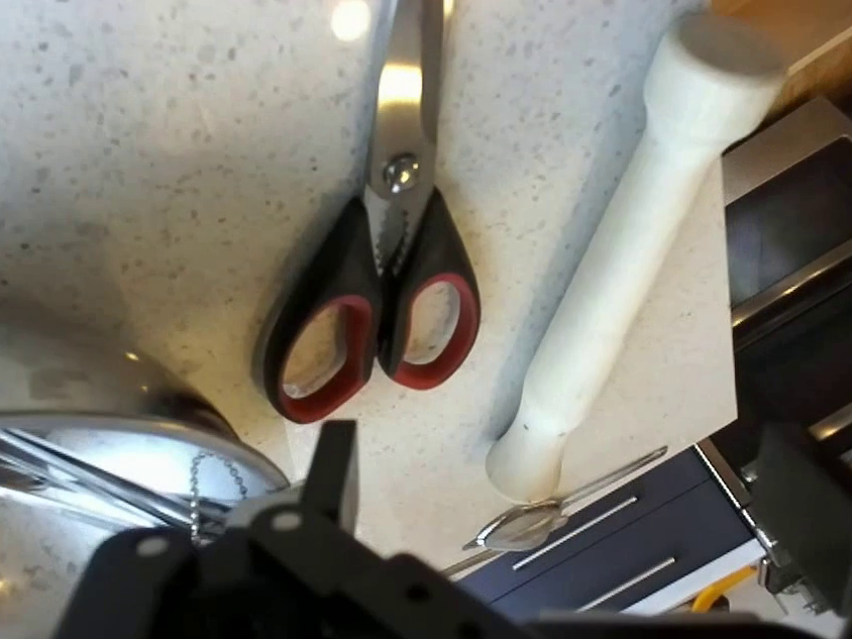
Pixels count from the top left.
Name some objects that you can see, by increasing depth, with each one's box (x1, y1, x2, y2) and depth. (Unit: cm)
- white rolling pin: [487, 14, 785, 502], 22.0 cm
- black and red scissors: [258, 0, 481, 423], 26.2 cm
- metal utensil: [463, 446, 668, 552], 58.9 cm
- dark drawer cabinet: [461, 450, 750, 620], 165.4 cm

